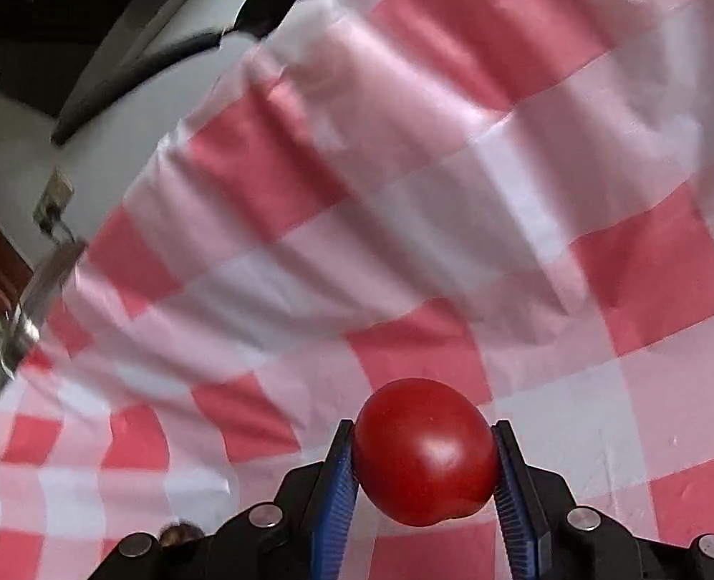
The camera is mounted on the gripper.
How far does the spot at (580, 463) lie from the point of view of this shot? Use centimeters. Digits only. 13.3
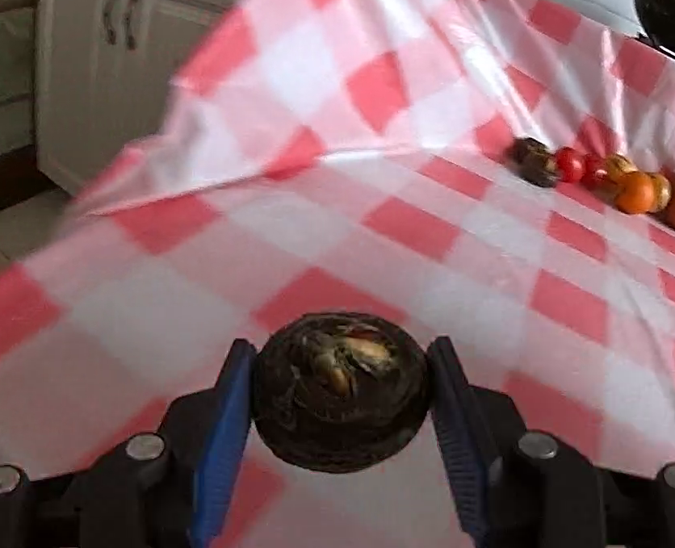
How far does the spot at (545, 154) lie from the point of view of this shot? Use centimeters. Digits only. 46.9
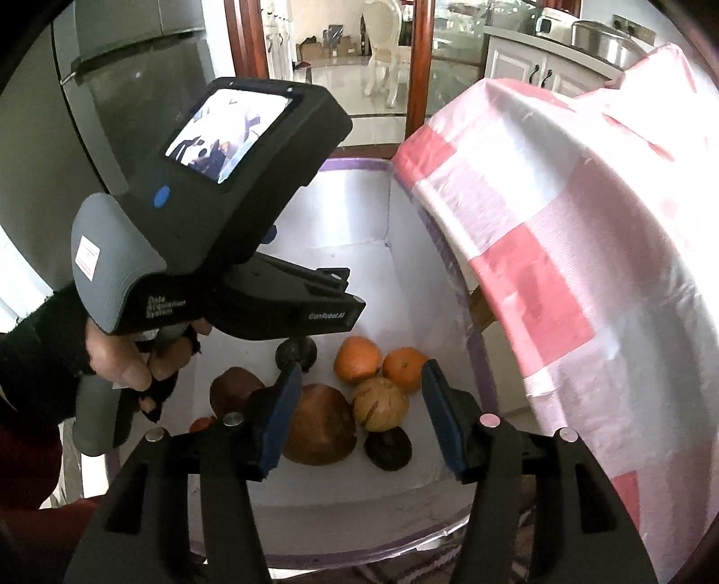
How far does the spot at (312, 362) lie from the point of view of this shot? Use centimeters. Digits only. 25.2
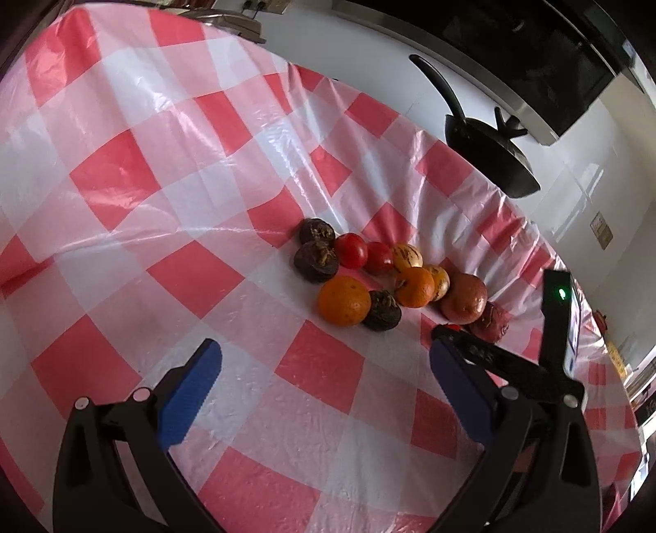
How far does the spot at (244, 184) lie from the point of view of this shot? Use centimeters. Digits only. 19.8
